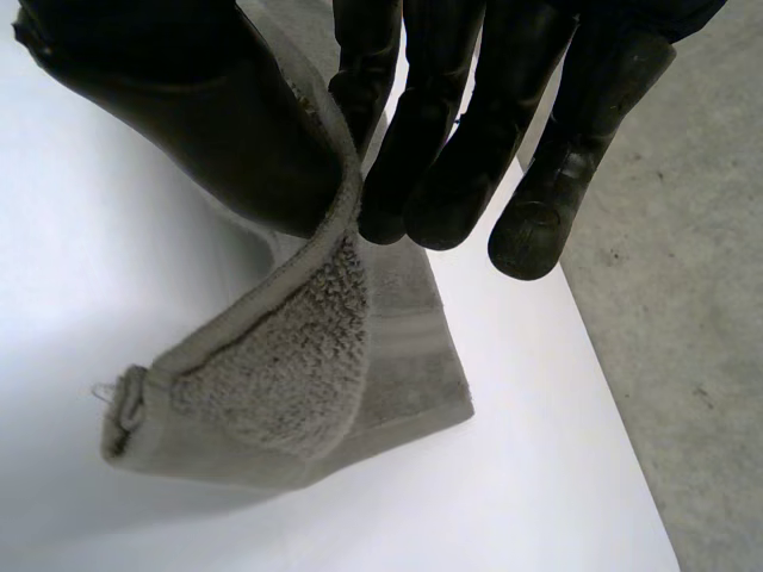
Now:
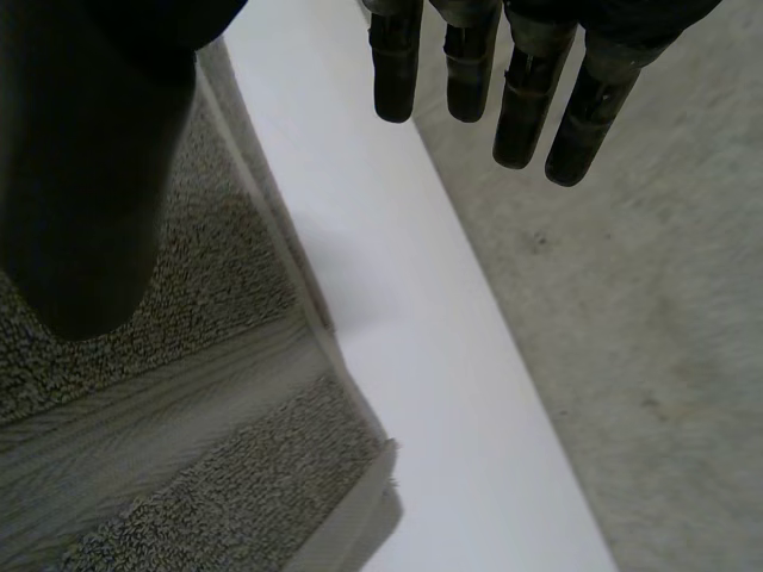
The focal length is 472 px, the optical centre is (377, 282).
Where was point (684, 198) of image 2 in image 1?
[736, 226]
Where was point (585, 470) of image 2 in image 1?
[642, 443]
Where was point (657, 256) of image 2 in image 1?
[710, 273]
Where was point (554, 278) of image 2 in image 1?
[624, 286]
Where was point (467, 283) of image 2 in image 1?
[550, 285]
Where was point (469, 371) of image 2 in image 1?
[540, 347]
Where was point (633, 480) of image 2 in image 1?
[682, 455]
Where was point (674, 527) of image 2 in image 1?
[716, 497]
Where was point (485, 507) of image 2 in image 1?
[539, 435]
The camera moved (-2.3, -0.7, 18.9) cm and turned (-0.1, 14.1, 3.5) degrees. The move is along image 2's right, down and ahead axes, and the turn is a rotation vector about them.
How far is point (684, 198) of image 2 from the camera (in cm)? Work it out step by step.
Same point in image 1: (736, 226)
Lens distortion: small
Without the rotation = (736, 226) rotated by (0.1, -14.1, -3.5) degrees = (576, 217)
Disparity in x = 576 - 684 = -108 px
Pixels from centre = 576 - 377 = 199 px
Depth = (focal length × move right - pixels from centre × move ahead) / disparity = (472 × (-2.3) - 199 × 18.9) / (-108) = (-1085.6 - 3761.1) / (-108) = -4846.7 / (-108) = 44.9 cm
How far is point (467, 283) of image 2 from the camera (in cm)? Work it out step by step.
Same point in image 1: (550, 285)
Lens distortion: small
Without the rotation = (550, 285) rotated by (0.1, -14.1, -3.5) degrees = (427, 277)
Disparity in x = 427 - 467 = -40 px
Pixels from centre = 427 - 377 = 50 px
Depth = (focal length × move right - pixels from centre × move ahead) / disparity = (472 × (-2.3) - 50 × 18.9) / (-40) = (-1085.6 - 945) / (-40) = -2030.6 / (-40) = 50.8 cm
